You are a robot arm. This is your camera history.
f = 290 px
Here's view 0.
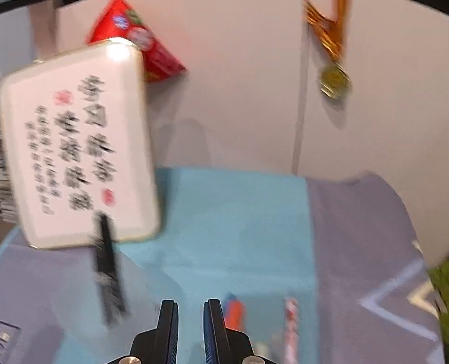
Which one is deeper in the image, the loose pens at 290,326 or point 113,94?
point 113,94
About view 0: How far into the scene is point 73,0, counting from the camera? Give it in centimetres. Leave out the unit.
49.7
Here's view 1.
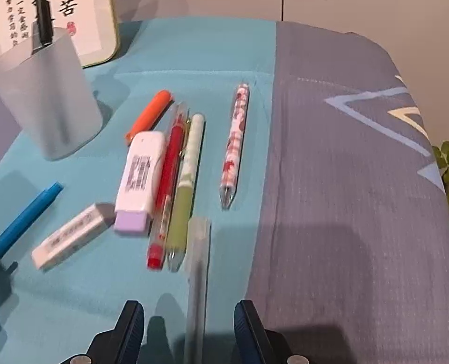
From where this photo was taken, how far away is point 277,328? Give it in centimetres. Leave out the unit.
13.1
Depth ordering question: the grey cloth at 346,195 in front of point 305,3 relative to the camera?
yes
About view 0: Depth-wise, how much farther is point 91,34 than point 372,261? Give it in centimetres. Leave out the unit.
14.7
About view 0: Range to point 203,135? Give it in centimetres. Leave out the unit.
64.1
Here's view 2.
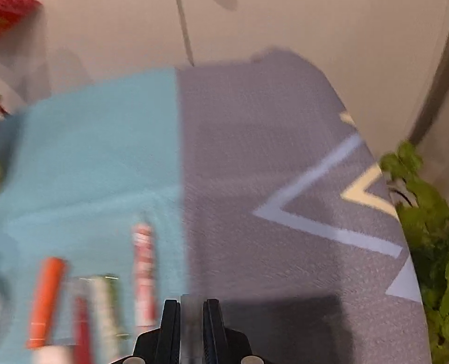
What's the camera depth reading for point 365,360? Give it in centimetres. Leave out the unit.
12.9
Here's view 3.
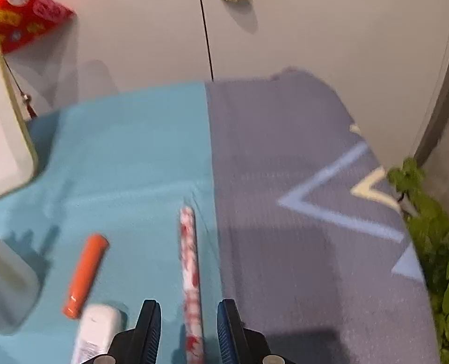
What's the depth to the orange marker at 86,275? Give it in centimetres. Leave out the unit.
18.0
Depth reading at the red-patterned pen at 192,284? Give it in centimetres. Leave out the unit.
17.4
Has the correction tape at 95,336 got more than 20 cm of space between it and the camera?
no
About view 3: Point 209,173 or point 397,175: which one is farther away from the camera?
point 397,175
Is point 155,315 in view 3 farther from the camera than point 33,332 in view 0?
no
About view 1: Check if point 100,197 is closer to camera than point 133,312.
no
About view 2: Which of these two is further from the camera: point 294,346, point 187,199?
point 187,199
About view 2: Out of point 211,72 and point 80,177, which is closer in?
point 80,177
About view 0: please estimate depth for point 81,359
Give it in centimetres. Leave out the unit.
21.1
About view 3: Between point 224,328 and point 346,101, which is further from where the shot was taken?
point 346,101
